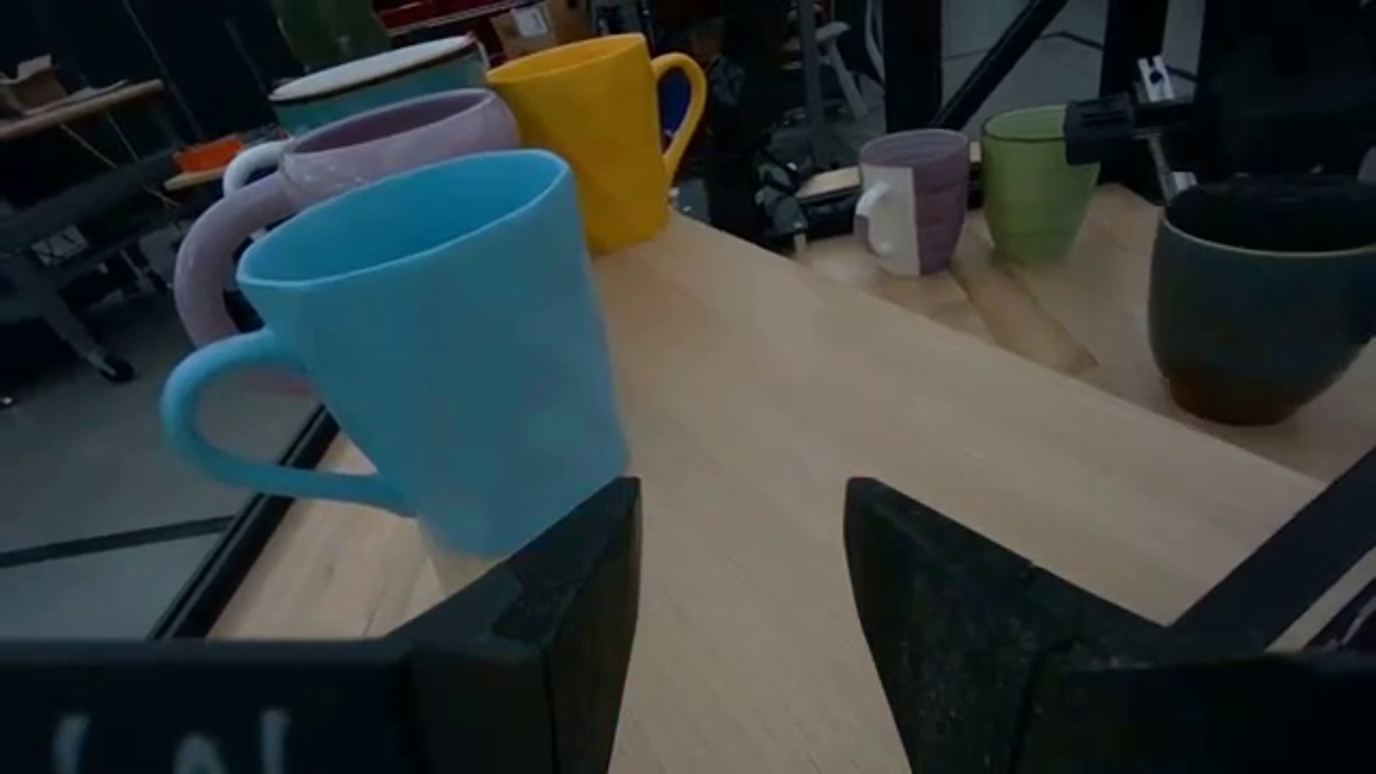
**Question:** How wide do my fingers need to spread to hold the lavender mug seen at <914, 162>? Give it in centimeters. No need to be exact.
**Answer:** around 9 centimetres

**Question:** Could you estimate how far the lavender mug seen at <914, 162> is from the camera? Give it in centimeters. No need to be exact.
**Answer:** around 52 centimetres

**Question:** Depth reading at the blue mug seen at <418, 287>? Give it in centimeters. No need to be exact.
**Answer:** around 15 centimetres

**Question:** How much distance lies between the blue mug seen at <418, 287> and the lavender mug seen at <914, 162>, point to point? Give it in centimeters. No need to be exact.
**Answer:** around 46 centimetres

